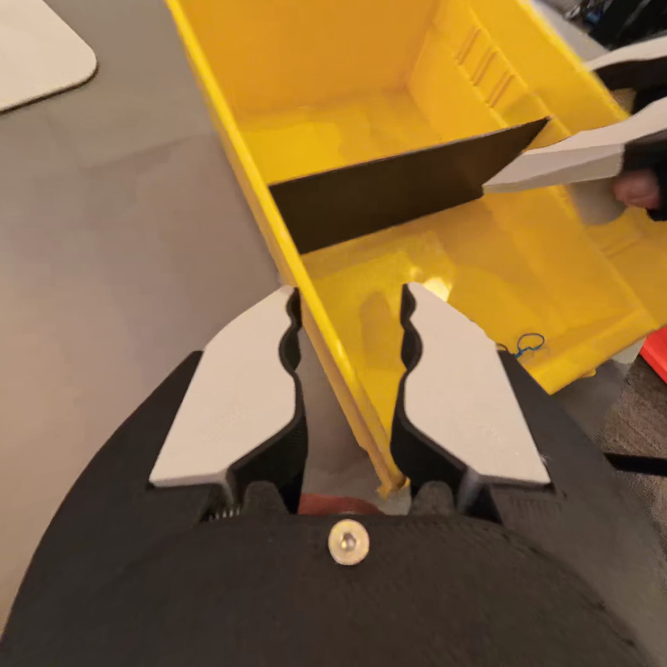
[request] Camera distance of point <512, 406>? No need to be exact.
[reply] 7 cm
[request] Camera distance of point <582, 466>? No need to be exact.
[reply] 6 cm
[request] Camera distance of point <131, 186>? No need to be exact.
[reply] 24 cm
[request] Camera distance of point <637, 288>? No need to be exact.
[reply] 19 cm
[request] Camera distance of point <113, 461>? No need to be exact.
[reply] 7 cm
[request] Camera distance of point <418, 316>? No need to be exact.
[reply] 10 cm
